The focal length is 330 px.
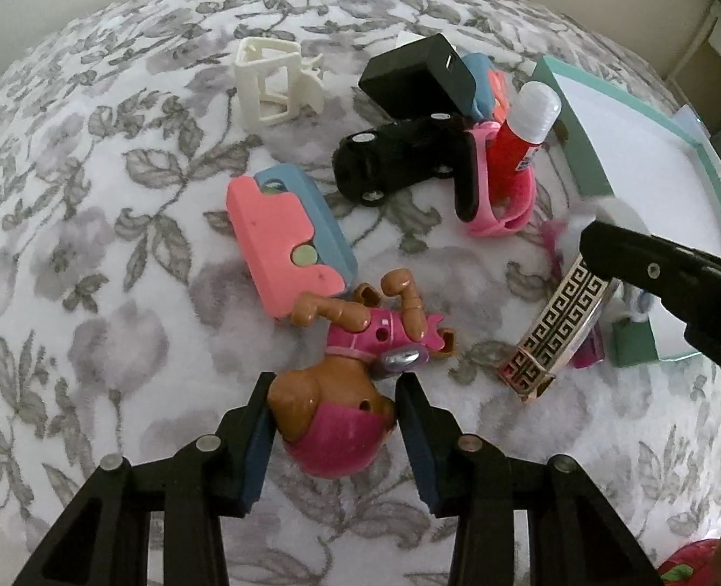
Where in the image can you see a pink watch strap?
(487, 213)

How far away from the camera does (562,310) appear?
11.3cm

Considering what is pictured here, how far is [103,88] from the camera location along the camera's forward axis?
0.610 feet

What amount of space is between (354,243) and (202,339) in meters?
0.08

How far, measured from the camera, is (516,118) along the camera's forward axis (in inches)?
4.57

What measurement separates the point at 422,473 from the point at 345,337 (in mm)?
53

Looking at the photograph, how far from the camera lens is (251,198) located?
0.14 metres

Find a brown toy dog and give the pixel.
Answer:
[369,336]

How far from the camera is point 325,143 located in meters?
0.17

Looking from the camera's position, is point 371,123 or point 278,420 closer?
point 278,420

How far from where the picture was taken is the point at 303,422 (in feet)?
0.31

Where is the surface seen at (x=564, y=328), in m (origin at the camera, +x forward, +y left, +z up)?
(0.111, -0.080, -0.013)

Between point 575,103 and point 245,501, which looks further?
point 575,103

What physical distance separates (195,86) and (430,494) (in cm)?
26.8

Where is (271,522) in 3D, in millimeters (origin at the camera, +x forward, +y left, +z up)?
(114, 36, -99)

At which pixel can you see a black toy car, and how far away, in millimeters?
(401, 153), 145 millimeters

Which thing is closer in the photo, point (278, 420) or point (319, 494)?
point (278, 420)

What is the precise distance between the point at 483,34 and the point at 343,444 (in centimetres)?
35.0

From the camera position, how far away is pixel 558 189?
18.0 centimetres

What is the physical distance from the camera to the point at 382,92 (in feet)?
0.52

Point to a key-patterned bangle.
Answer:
(557, 326)

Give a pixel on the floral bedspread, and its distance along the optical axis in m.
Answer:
[68, 250], 0.142 m

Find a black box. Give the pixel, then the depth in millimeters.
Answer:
(417, 72), 133 millimeters
